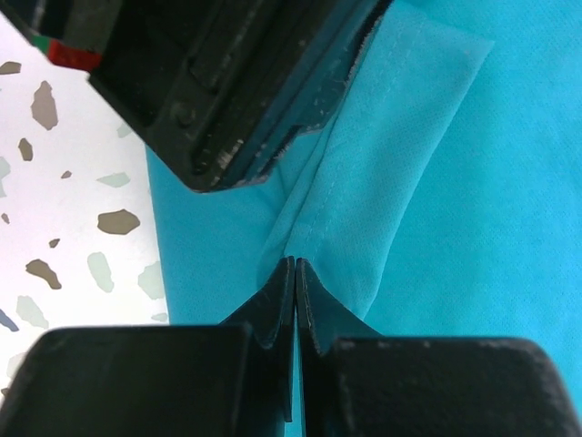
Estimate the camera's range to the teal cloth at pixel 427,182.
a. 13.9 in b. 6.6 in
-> b. 6.6 in
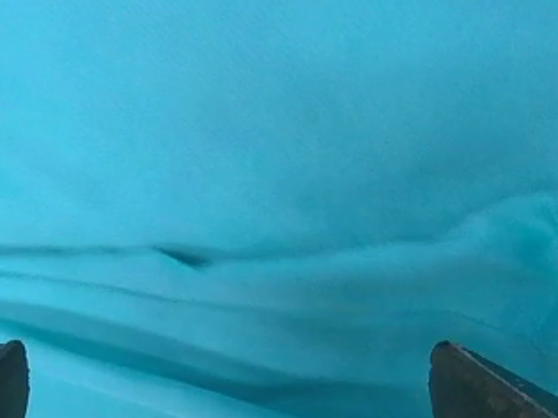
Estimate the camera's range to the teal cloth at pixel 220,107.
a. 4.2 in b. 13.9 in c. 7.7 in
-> c. 7.7 in
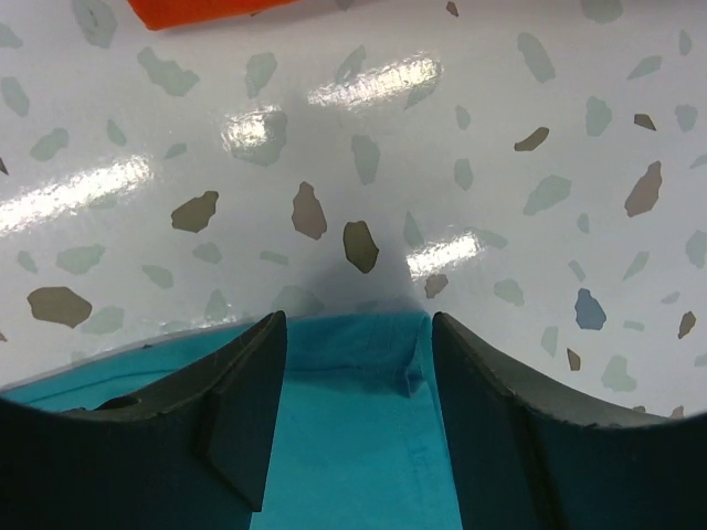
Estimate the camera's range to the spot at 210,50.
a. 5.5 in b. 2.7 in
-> a. 5.5 in
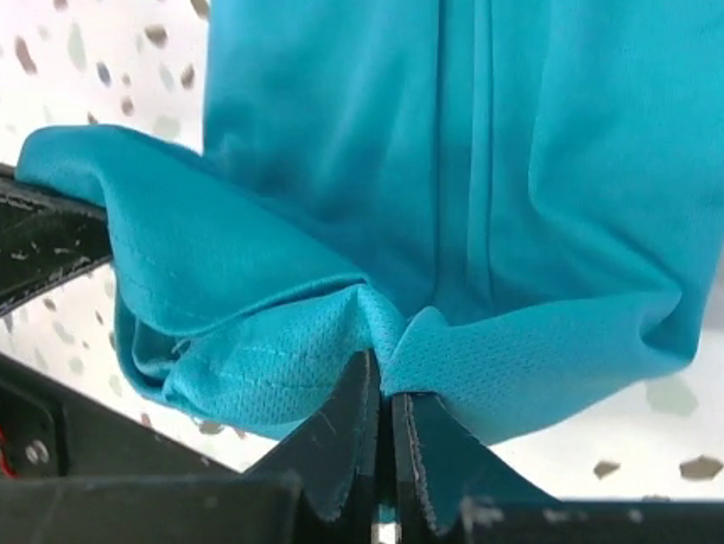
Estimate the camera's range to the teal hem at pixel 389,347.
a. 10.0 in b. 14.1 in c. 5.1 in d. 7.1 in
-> c. 5.1 in
